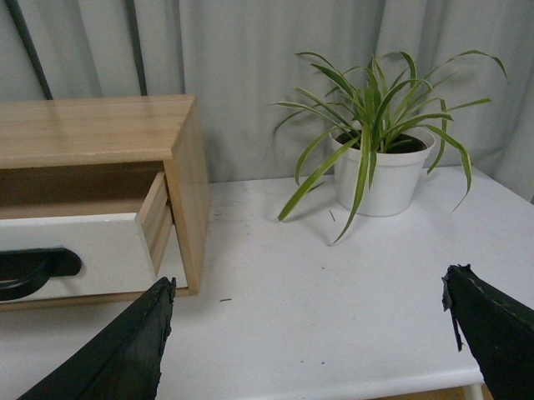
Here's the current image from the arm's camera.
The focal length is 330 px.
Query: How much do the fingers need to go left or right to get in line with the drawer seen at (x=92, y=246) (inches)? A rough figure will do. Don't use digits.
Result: Six inches to the left
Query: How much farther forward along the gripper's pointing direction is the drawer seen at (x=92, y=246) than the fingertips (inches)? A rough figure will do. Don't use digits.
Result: Five inches
